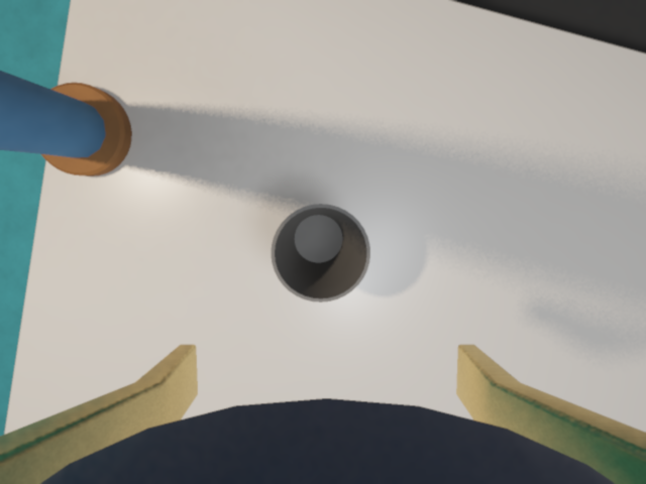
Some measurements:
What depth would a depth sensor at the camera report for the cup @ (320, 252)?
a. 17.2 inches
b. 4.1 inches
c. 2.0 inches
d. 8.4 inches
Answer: a
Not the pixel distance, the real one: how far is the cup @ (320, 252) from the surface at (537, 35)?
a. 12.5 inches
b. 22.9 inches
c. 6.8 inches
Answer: a
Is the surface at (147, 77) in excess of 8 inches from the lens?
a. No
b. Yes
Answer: b
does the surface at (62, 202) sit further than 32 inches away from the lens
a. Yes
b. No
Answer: b
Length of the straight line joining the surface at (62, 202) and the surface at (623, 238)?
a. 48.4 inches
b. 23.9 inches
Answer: b
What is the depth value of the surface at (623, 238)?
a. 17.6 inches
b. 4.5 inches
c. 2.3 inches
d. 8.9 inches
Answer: a
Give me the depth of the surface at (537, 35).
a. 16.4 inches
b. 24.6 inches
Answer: a
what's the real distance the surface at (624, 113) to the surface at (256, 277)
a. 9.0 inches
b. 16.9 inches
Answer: b
